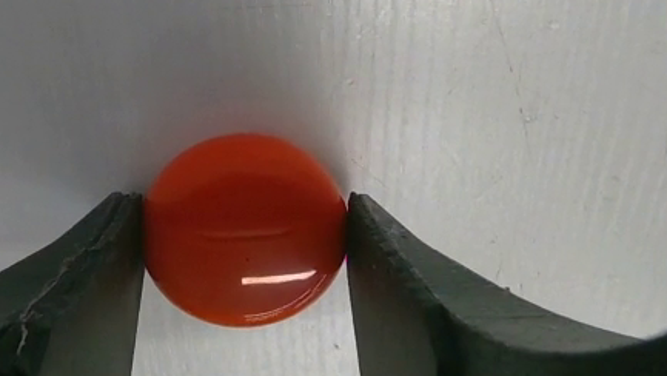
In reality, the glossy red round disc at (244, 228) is 1.7in wide.
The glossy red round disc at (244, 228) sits 5.1in from the camera.
